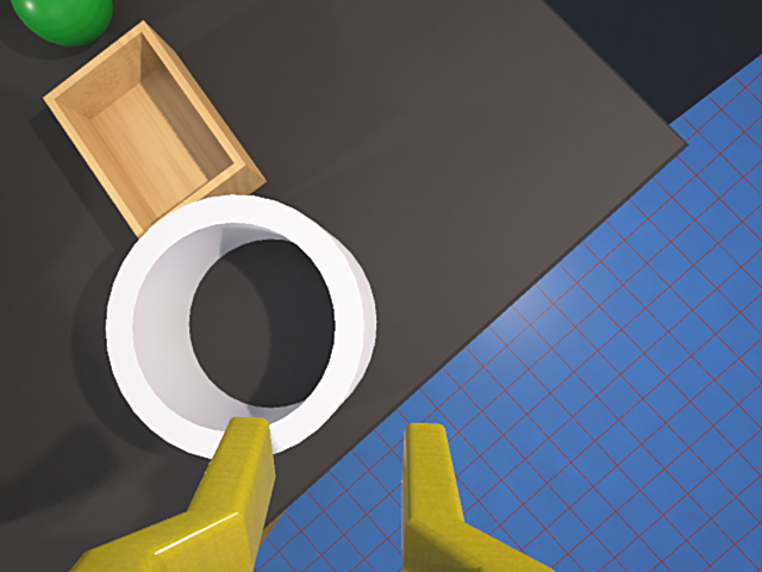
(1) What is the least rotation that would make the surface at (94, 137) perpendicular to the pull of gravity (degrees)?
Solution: 90°
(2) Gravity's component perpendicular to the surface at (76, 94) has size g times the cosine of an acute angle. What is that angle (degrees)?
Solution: 90°
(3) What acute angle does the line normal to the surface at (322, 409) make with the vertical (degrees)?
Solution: 0°
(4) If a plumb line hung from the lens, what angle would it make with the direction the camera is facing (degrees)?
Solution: 5°
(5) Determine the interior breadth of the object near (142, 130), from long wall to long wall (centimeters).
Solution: 5 cm
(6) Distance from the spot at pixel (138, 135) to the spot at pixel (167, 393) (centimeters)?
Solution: 12 cm
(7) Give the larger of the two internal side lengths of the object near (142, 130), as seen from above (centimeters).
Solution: 7 cm
